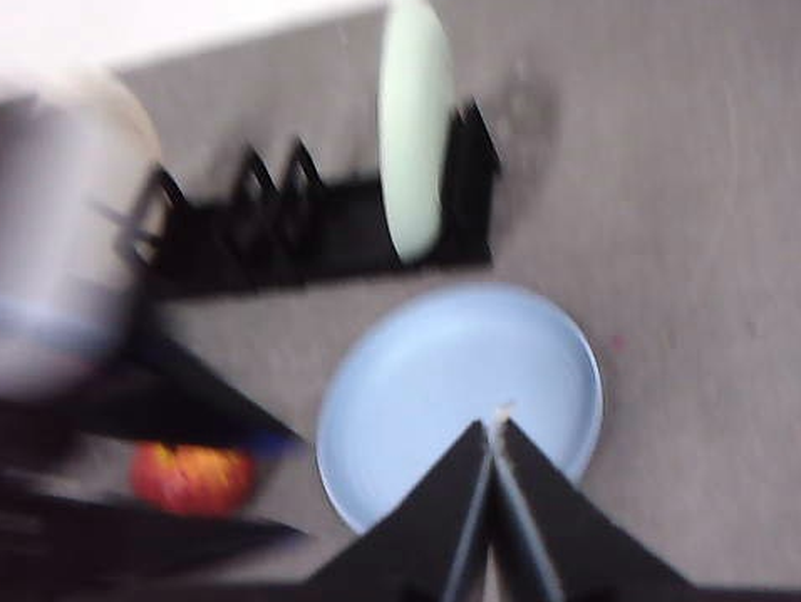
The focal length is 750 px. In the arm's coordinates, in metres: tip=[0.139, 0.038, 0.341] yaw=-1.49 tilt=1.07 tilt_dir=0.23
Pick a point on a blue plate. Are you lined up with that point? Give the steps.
Blue plate: pixel (470, 352)
Spot straight below the gripper: below the picture
Error right in the picture ≈ -0.102 m
Error up in the picture ≈ 0.251 m
Picture right, in the arm's axes = (cos(yaw), sin(yaw)) = (cos(-1.49), sin(-1.49)) = (0.081, -0.997)
Picture up, in the arm's axes = (-sin(yaw), cos(yaw)) = (0.997, 0.081)
Move = error right * picture right + error up * picture up = -0.102 * (0.081, -0.997) + 0.251 * (0.997, 0.081) = (0.242, 0.122) m
New position = tip + move = (0.139, 0.038) + (0.242, 0.122) = (0.381, 0.160) m
Distance to move = sqrt(0.242^2 + 0.122^2) = 0.271 m
Lined up (within 0.02 m)? 0.271 >= 0.02, so no
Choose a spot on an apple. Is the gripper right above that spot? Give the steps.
Apple: pixel (190, 480)
Spot straight below the gripper: below the picture
Error right in the picture ≈ -0.277 m
Error up in the picture ≈ 0.151 m
Picture right, in the arm's axes = (cos(yaw), sin(yaw)) = (cos(-1.49), sin(-1.49)) = (0.081, -0.997)
Picture up, in the arm's axes = (-sin(yaw), cos(yaw)) = (0.997, 0.081)
Move = error right * picture right + error up * picture up = -0.277 * (0.081, -0.997) + 0.151 * (0.997, 0.081) = (0.128, 0.288) m
New position = tip + move = (0.139, 0.038) + (0.128, 0.288) = (0.267, 0.326) m
Distance to move = sqrt(0.128^2 + 0.288^2) = 0.315 m
Lined up (within 0.02 m)? 0.315 >= 0.02, so no
